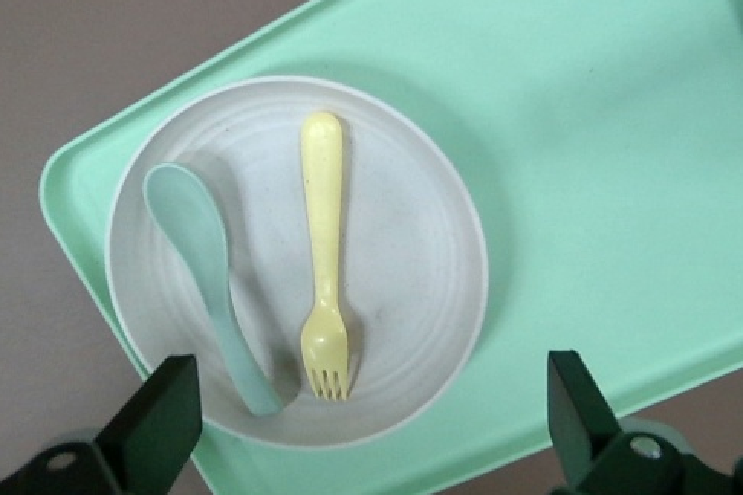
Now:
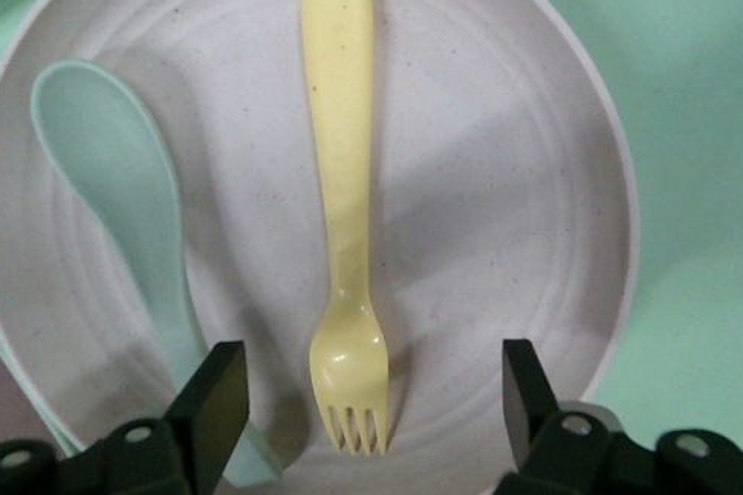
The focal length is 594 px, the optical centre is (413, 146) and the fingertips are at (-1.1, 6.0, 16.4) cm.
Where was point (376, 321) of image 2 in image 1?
[341, 319]
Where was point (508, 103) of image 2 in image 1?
[422, 193]
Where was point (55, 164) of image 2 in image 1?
[154, 220]
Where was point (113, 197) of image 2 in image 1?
[187, 239]
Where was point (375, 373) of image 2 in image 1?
[340, 350]
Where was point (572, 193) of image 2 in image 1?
[458, 247]
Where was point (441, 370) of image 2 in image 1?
[381, 350]
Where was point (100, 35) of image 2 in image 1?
[182, 145]
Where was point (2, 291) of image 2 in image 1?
[122, 293]
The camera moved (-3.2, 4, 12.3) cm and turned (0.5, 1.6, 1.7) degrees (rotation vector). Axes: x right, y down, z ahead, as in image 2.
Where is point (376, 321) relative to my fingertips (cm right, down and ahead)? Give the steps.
Match in image 1: (341, 319)
Lens distortion: small
Without the rotation = (341, 319) rotated by (-0.5, -1.6, -1.7) degrees = (329, 328)
Disparity in x = 329 − 376 = -47 px
Pixels from centre = 329 − 413 = -84 px
Depth = (focal length × move right − pixels from centre × move ahead) / disparity = (594 × (-3.2) − (-84) × 12.3) / (-47) = (-1900.8 − (-1033.2)) / (-47) = -867.6 / (-47) = 18.5 cm
Right of the camera = (x − centre x) × depth / focal length = (376 − 413) × 18.5 / 594 = -1.2 cm
Down from the camera = (y − centre y) × depth / focal length = (321 − 146) × 18.5 / 594 = 5.5 cm
Offset = (right, down, depth) − fingertips = (-1.2, 5.5, 18.5) − (-1.1, 6.0, 16.4) = (-0.1, -0.5, 2.1) cm
Would closing now pinch that exact spot? no
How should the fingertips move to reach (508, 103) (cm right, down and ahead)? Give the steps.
Match in image 1: (422, 193)
Lens distortion: small
Without the rotation = (422, 193) rotated by (-0.5, -1.6, -1.7) degrees = (407, 198)
Disparity in x = 407 − 508 = -101 px
Pixels from centre = 407 − 413 = -6 px
Depth = (focal length × move right − pixels from centre × move ahead) / disparity = (594 × (-3.2) − (-6) × 12.3) / (-101) = (-1900.8 − (-73.8)) / (-101) = -1827 / (-101) = 18.1 cm
Right of the camera = (x − centre x) × depth / focal length = (508 − 413) × 18.1 / 594 = 2.9 cm
Down from the camera = (y − centre y) × depth / focal length = (103 − 146) × 18.1 / 594 = -1.3 cm
Offset = (right, down, depth) − fingertips = (2.9, -1.3, 18.1) − (-1.1, 6.0, 16.4) = (4.0, -7.3, 1.7) cm
Would closing now pinch that exact spot? no
